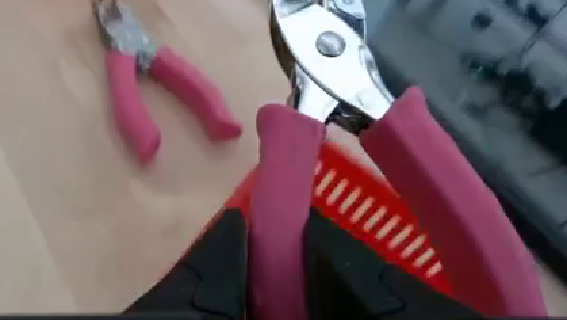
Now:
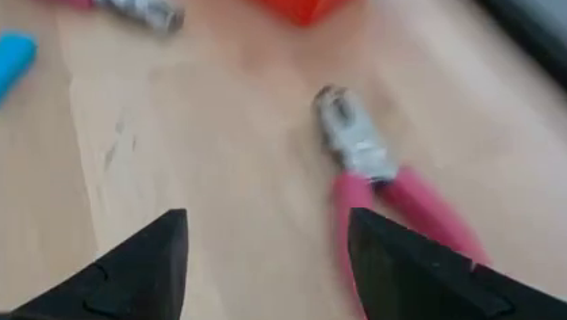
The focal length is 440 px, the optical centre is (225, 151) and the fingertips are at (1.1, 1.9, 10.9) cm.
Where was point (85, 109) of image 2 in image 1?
out of view
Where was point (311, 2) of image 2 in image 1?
out of view
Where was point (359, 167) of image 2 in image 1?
[122, 47]
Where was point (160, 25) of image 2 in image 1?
out of view
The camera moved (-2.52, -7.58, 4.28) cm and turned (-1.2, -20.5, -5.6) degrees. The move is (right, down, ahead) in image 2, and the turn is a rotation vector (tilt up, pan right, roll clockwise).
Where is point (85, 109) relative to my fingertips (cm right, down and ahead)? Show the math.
In image 1: out of view, so can't triangulate
Depth ≈ 24.9 cm
Right of the camera = (x - centre x) * depth / focal length = (85 - 225) * 24.9 / 440 = -7.9 cm
Down from the camera = (y - centre y) * depth / focal length = (109 - 151) * 24.9 / 440 = -2.4 cm
Offset = (right, down, depth) - fingertips = (-7.9, -2.4, 24.9) - (1.1, 1.9, 10.9) = (-9.0, -4.3, 14.0) cm
Between the fingers? no
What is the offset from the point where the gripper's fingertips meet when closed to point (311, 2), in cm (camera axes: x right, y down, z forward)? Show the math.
In image 1: out of view, so can't triangulate
Depth ≈ 27.7 cm
Right of the camera = (x - centre x) * depth / focal length = (311 - 225) * 27.7 / 440 = 5.4 cm
Down from the camera = (y - centre y) * depth / focal length = (2 - 151) * 27.7 / 440 = -9.4 cm
Offset = (right, down, depth) - fingertips = (5.4, -9.4, 27.7) - (1.1, 1.9, 10.9) = (4.3, -11.3, 16.8) cm
Between the fingers? no
